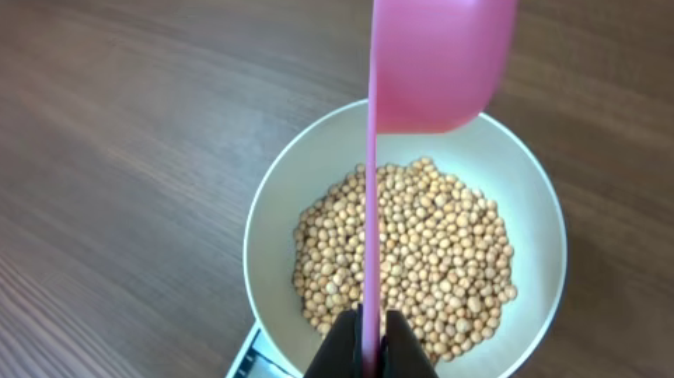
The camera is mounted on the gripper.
Pick the nearer of the spot at (41, 374) and the spot at (56, 0). The closer one is the spot at (41, 374).
How far is the spot at (56, 0) located from the spot at (561, 325), in m? approx 0.615 metres
What depth does the camera see the spot at (290, 7) at, in m? Its depth is about 0.447 metres.
